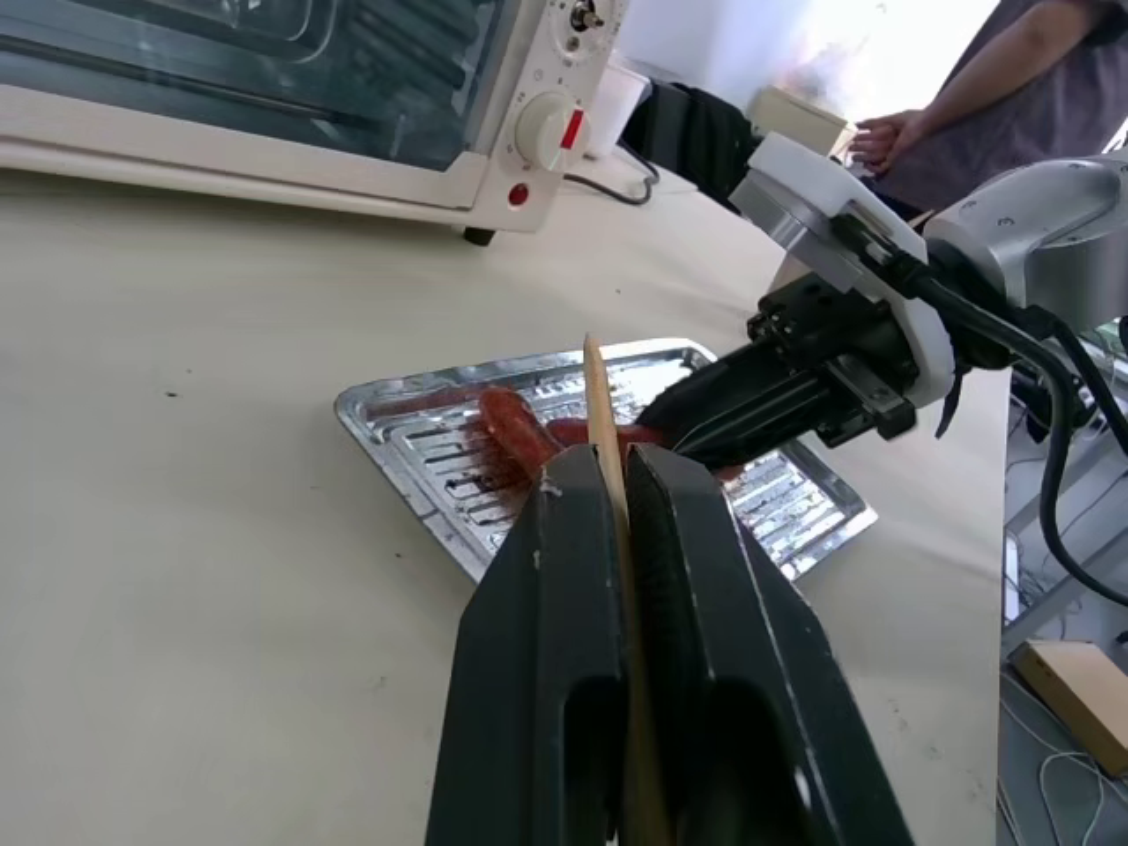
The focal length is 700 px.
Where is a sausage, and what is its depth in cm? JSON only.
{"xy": [515, 427], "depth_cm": 24.7}
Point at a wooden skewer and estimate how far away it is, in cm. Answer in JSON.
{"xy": [647, 820], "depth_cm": 6.3}
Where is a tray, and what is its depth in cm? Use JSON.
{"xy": [416, 427], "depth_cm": 24.3}
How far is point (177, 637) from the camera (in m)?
0.164
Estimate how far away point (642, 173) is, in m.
0.806
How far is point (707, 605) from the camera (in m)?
0.064
